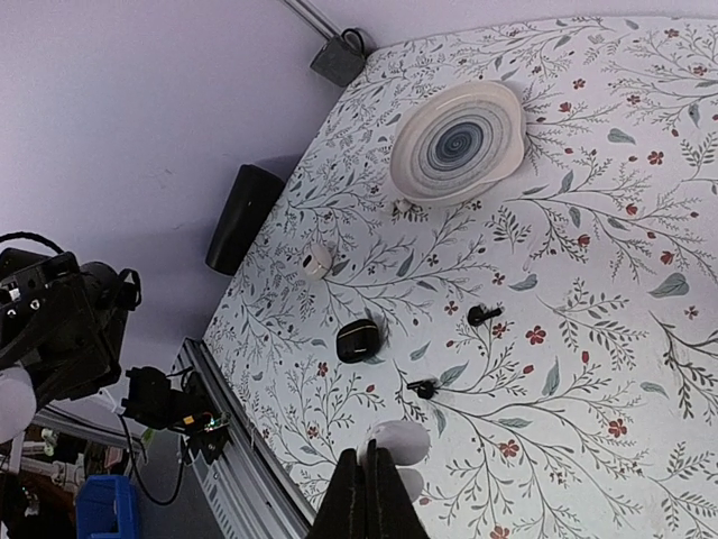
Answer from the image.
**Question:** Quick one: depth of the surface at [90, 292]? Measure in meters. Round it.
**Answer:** 0.23 meters

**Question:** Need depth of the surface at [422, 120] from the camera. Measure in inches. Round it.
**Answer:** 19 inches

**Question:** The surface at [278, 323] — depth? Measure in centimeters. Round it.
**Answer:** 55 centimeters

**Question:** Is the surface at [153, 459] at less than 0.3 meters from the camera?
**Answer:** no

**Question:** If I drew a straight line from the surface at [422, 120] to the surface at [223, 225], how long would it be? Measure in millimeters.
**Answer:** 420 millimeters

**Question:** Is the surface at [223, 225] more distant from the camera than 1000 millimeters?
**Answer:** no

